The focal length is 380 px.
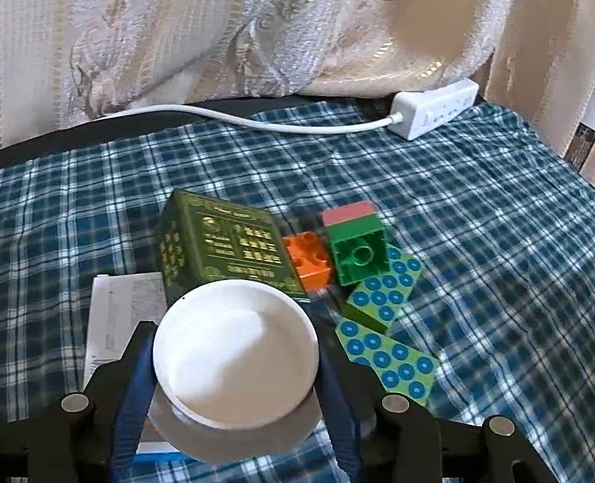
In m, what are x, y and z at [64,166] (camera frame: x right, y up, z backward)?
(-0.205, 0.067, -0.283)

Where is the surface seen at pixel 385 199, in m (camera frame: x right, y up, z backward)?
(0.073, 0.034, -0.303)

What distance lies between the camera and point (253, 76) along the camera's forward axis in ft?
1.12

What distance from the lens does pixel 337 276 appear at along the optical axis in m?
0.22

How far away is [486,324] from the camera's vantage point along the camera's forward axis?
0.23 meters

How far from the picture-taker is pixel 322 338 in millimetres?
107

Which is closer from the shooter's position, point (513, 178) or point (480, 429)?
point (480, 429)

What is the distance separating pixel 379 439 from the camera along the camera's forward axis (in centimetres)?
7.1

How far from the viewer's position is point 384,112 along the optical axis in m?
0.42

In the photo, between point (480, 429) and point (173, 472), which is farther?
point (173, 472)

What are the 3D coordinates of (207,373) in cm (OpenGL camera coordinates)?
(-2.4, -3.7, -9.9)

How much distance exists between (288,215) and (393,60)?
0.802ft

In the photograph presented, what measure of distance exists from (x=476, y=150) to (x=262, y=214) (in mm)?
295

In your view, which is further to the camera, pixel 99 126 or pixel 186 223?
pixel 99 126

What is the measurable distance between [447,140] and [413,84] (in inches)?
3.11

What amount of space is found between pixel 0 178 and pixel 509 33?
0.73 meters

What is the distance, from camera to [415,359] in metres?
0.19

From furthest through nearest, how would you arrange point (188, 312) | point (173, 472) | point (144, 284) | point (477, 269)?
point (477, 269) > point (144, 284) > point (173, 472) > point (188, 312)

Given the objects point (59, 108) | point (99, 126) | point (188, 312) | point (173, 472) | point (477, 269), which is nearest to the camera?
point (188, 312)

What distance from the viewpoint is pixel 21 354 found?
16.3 cm

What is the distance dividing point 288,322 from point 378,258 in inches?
4.59

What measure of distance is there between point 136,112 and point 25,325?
0.26 meters

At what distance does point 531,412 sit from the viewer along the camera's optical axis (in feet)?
0.59
